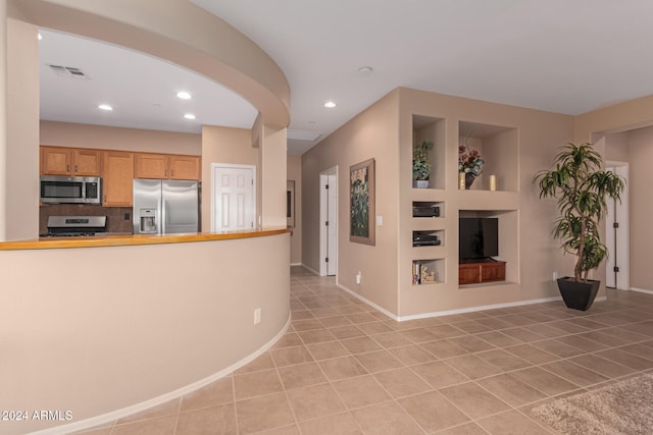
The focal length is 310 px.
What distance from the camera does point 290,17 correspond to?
2.30 metres

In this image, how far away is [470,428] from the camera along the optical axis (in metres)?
1.76

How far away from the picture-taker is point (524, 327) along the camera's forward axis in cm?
336

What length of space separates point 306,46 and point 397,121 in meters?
1.36

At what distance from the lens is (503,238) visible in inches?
173

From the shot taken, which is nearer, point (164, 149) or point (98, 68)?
point (98, 68)

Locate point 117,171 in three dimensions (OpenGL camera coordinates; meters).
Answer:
(-3.30, 0.73, -4.93)

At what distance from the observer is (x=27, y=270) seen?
1.63m

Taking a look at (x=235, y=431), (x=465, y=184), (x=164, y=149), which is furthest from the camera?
(x=164, y=149)

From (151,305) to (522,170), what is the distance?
456cm

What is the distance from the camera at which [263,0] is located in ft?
6.95

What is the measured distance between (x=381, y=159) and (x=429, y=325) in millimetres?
2032

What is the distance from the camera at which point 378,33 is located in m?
2.49

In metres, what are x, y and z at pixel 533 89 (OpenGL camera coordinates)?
(2.39, 1.49, -3.60)

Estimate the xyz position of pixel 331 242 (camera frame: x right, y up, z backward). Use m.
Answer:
(0.09, -0.50, -6.14)

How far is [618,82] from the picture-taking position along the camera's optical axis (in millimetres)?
3404

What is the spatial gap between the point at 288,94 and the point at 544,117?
11.8ft

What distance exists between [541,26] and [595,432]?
9.01ft

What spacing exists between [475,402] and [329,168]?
167 inches

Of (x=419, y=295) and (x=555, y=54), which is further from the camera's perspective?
(x=419, y=295)

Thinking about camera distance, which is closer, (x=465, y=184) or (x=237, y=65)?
(x=237, y=65)

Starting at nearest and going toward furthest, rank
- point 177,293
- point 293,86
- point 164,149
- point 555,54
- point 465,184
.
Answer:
point 177,293 → point 555,54 → point 293,86 → point 465,184 → point 164,149

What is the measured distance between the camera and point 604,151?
178 inches
